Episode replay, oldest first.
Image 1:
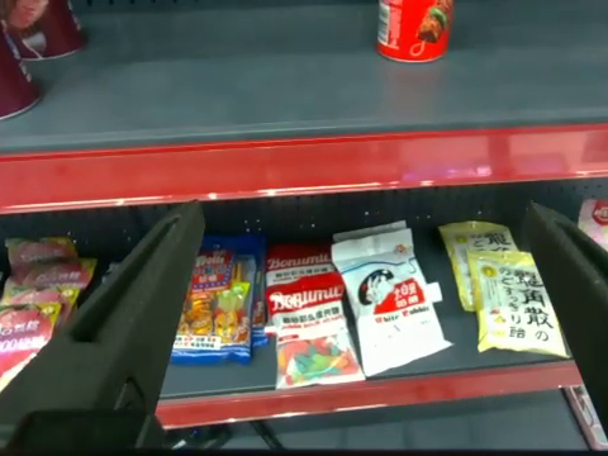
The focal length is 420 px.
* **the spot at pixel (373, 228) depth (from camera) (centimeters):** 76.0
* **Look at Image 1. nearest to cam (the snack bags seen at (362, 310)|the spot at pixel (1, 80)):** spot at pixel (1, 80)
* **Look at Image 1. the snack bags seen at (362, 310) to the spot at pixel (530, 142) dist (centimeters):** 39.7
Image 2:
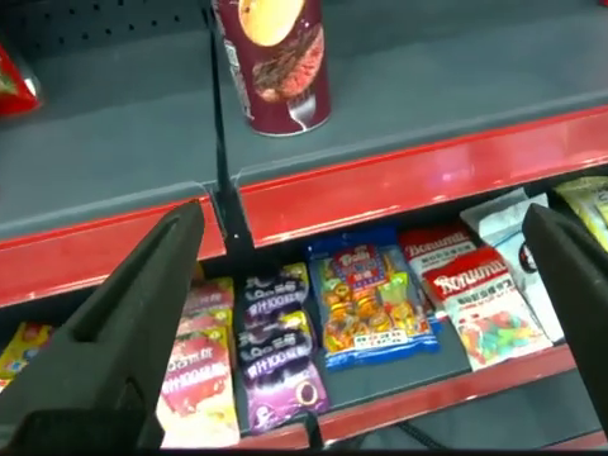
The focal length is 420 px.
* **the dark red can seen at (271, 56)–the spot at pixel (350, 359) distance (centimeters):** 44.5
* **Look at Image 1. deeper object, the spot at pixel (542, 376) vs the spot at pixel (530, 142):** spot at pixel (542, 376)
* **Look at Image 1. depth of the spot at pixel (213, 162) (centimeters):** 30.0
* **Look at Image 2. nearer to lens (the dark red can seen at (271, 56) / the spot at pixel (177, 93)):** dark red can seen at (271, 56)
